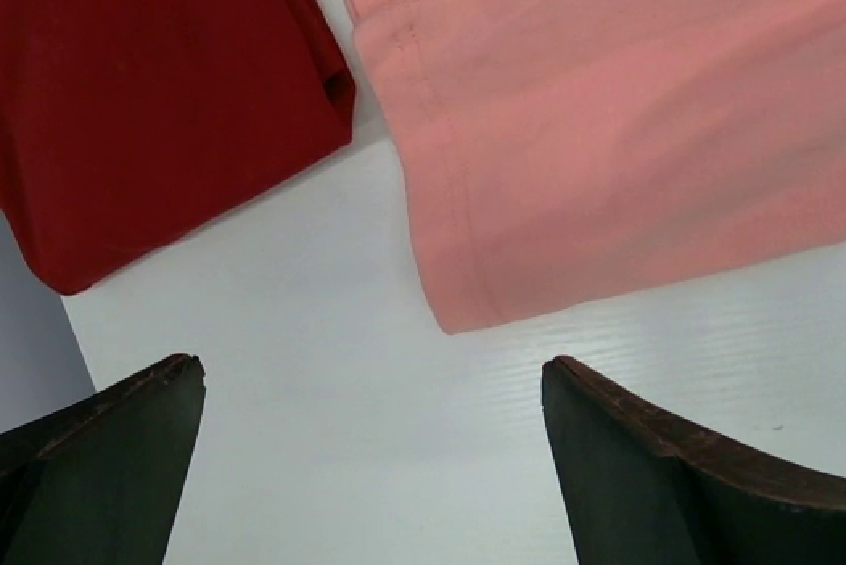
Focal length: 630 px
The pink cloth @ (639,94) lies roughly 6 inches from the fingertips.
